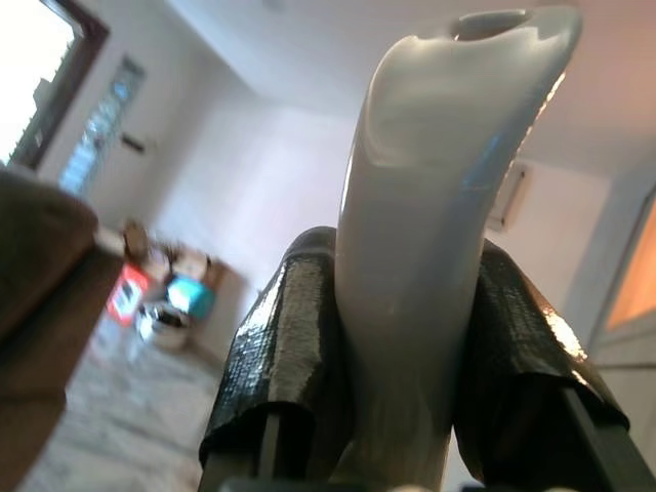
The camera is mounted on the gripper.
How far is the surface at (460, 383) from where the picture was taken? 0.065 metres
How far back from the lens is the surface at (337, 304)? 0.064 metres
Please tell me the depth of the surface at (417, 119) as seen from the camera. 0.064 metres
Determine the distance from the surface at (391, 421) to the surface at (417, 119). 0.047 metres
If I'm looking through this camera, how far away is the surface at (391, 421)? 0.066 metres
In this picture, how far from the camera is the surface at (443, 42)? 0.065 metres
